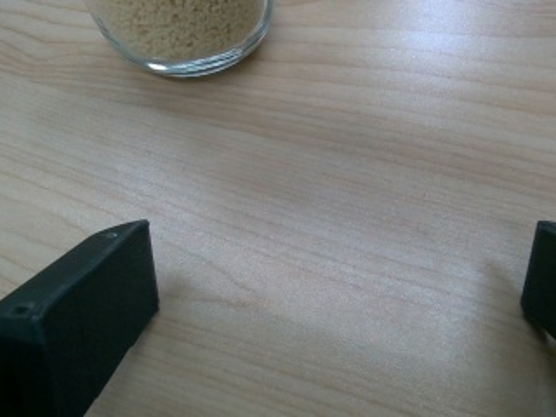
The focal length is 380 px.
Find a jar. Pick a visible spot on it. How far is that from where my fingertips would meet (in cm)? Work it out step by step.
Where the fingertips would meet: at (336, 230), depth ≈ 11.2 cm
Jar: at (183, 39), depth ≈ 11.0 cm
Forward = object depth − fingertip depth = 11.0 − 11.2 = -0.2 cm
Right of the fingertips ≈ -4.5 cm
Down from the fingertips ≈ -5.6 cm
Total distance = √(forward² + right² + down²) = √((-0.2)² + (-4.5)² + (-5.6)²) = 7.2 cm
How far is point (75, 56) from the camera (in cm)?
13.6
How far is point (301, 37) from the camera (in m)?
0.141
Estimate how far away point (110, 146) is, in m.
0.118
